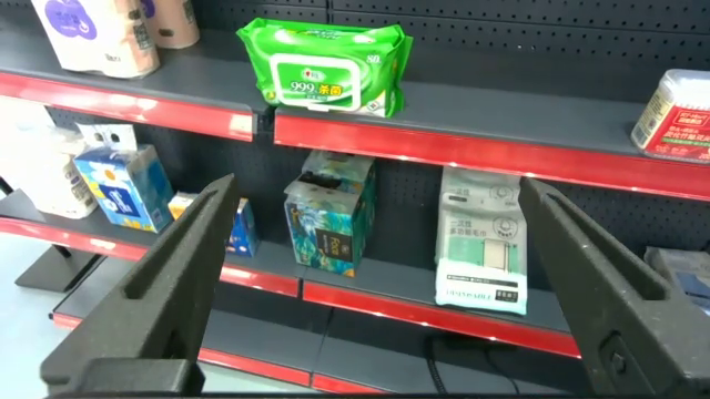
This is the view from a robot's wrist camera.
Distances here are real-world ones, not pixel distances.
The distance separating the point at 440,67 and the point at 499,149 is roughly 0.230 m.
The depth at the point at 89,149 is 0.744 m.
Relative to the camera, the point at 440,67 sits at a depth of 0.606 m.
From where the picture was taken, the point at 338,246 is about 0.693 m away.
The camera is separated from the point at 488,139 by 0.445 m.
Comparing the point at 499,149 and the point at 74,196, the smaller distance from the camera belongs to the point at 499,149.
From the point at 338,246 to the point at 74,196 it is 0.626 m.
